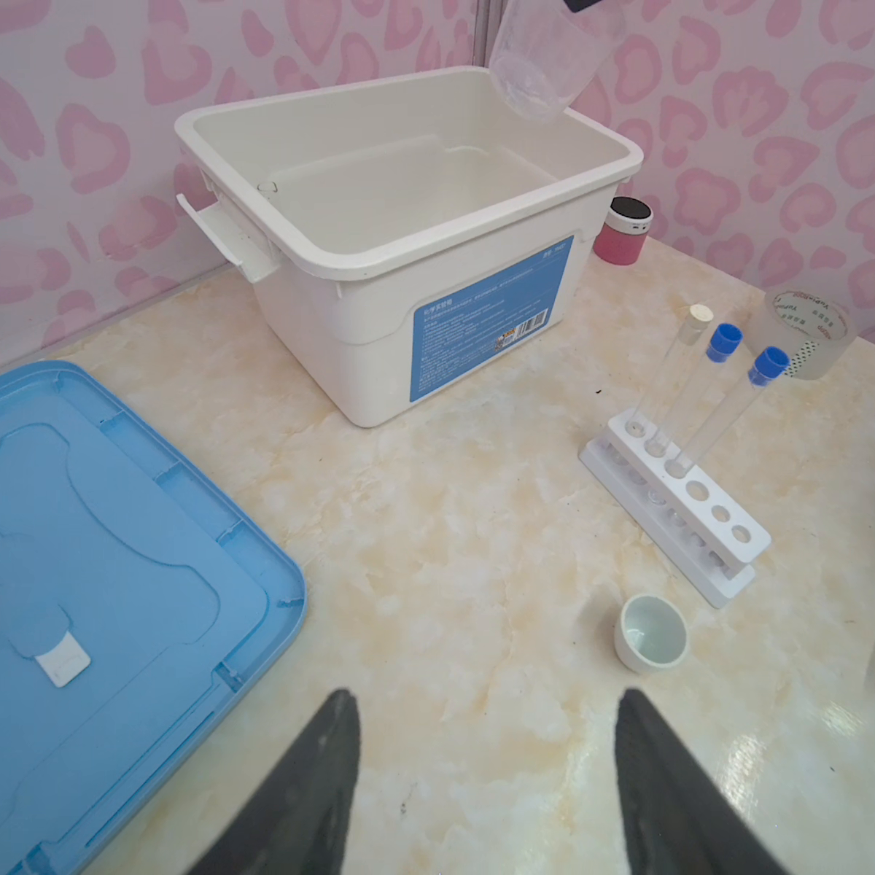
Input: Would the gripper be moving toward the white holed rack at pixel 698,523 if it shifted to the right?
[1] No [2] Yes
Output: [2]
Input: fingertips past the blue lid at pixel 51,603 after moving the gripper 5 inches forward?
[1] No [2] Yes
Output: [1]
Input: Is the end effector's horizontal position to the right of the blue lid at pixel 51,603?
[1] Yes [2] No
Output: [1]
